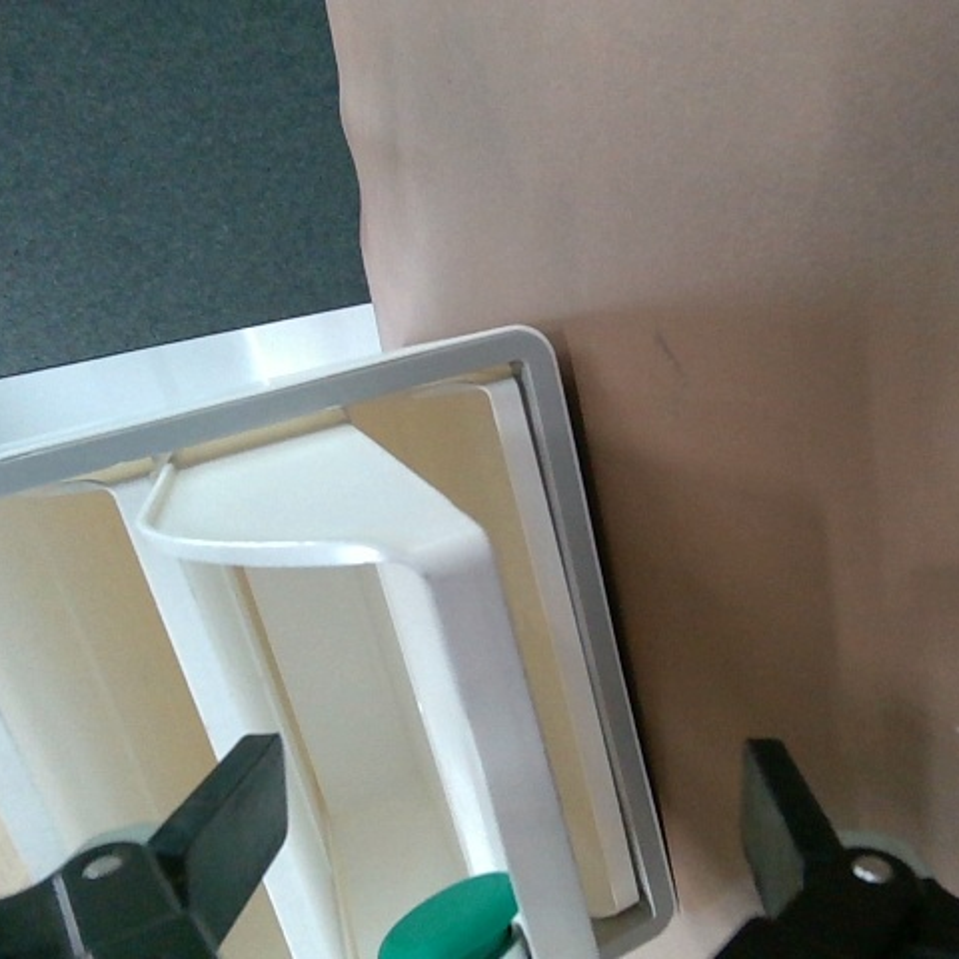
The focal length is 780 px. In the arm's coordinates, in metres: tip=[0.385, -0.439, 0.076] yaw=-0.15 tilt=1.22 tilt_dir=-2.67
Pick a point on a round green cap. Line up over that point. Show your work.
Round green cap: at (444, 922)
Spot straight below the gripper: (513, 780)
Error right in the image: about -0.002 m
Error up in the image: about -0.053 m
Image right, in the arm's axes = (cos(yaw), sin(yaw)) = (cos(-0.15), sin(-0.15)) = (0.989, -0.149)
Image up, in the arm's axes = (-sin(yaw), cos(yaw)) = (0.149, 0.989)
Move = error right * image right + error up * image up = -0.002 * (0.989, -0.149) + (-0.053) * (0.149, 0.989) = (-0.010, -0.052) m
Goal = tip + move = (0.385, -0.439) + (-0.010, -0.052) = (0.375, -0.491) m
Distance to move = sqrt((-0.010)^2 + (-0.052)^2) = 0.053 m
Lined up before moving (within 0.02 m)? 0.053 >= 0.02, so no
